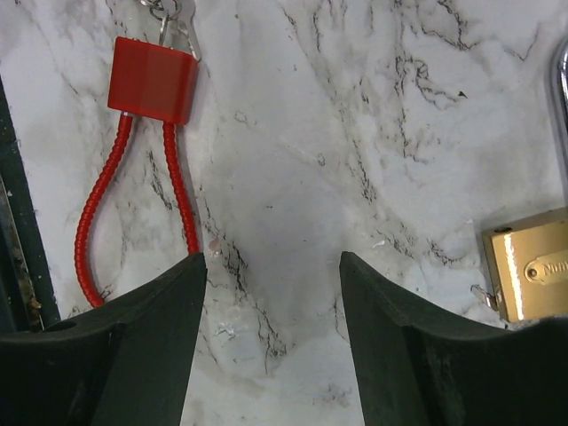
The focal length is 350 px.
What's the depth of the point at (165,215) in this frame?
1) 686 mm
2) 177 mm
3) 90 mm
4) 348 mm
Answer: 2
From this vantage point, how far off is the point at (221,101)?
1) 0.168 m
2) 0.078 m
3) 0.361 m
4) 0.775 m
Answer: 1
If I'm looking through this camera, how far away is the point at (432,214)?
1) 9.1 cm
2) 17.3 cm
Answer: 2
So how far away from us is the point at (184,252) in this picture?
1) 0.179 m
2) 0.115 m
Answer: 1
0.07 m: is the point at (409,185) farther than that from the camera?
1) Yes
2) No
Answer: 1
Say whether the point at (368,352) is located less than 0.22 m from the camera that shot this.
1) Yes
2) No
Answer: 1
